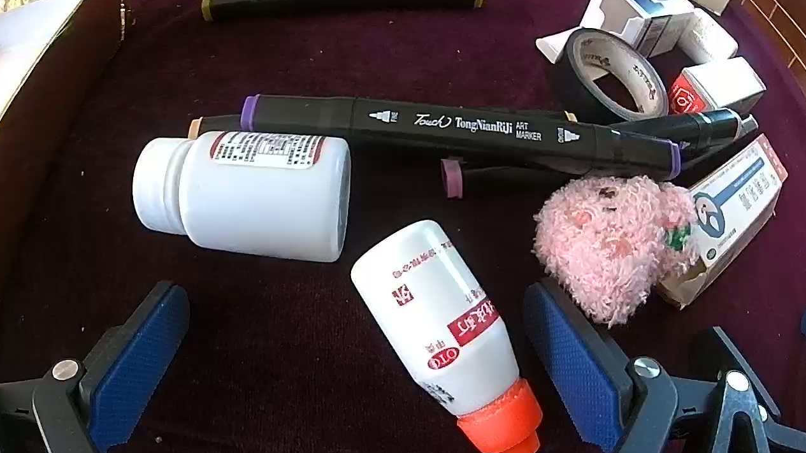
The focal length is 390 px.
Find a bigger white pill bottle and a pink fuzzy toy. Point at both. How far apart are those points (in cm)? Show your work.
Bigger white pill bottle: at (242, 195), depth ≈ 9.9 cm
Pink fuzzy toy: at (610, 243), depth ≈ 9.6 cm
Difference across the image ≈ 10.5 cm
Depth difference = 9.9 - 9.6 = 0.3 cm
Straight-line distance = √(difference across the image² + depth difference²) = √(10.5² + 0.3²) = 10.5 cm
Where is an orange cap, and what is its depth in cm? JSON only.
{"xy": [502, 419], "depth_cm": 7.8}
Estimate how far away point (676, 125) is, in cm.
11.6
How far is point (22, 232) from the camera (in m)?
0.122
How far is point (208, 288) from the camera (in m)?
0.115
